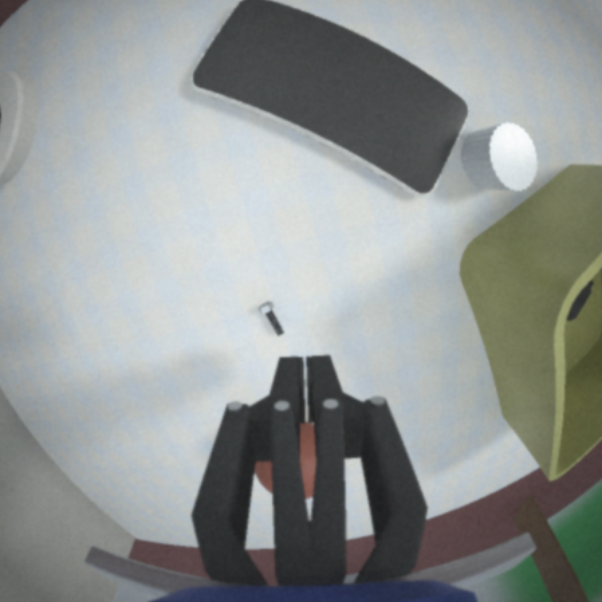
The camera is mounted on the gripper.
how far left right up down to get on the bin located at (x=538, y=292) 9.8 centimetres to the right, then 4.5 centimetres up
how far left right up down to get on the bolt located at (x=271, y=317) 1.8 centimetres to the left, then 1.2 centimetres up
how far left right up down to get on the phone located at (x=334, y=90) 1.4 centimetres to the right, then 13.3 centimetres up
